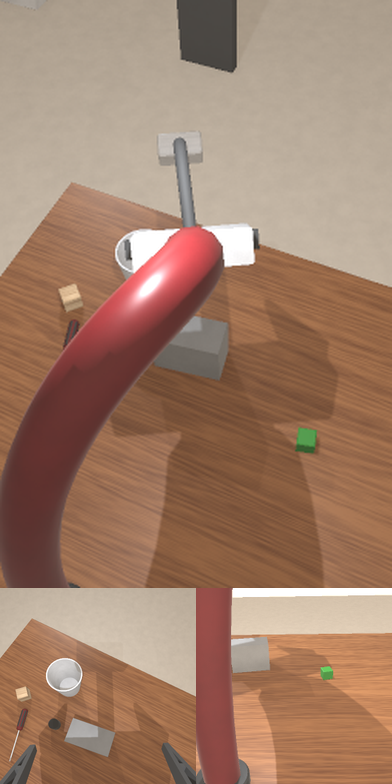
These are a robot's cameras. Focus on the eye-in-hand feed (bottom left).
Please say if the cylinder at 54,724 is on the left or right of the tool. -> Left
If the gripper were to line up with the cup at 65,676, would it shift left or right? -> Left
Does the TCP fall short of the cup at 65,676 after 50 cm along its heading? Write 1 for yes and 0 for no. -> 0
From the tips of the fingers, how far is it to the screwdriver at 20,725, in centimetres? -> 37.8 cm
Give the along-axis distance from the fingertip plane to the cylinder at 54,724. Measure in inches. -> 9.7 in
